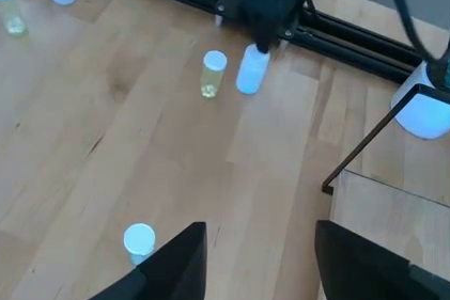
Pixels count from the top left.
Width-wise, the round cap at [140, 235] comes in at 0.03 meters.
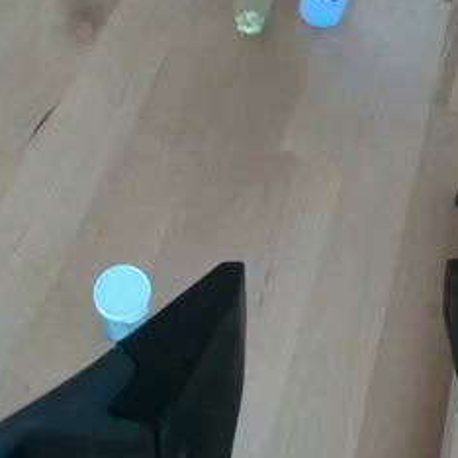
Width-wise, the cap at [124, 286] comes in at 0.03 meters.
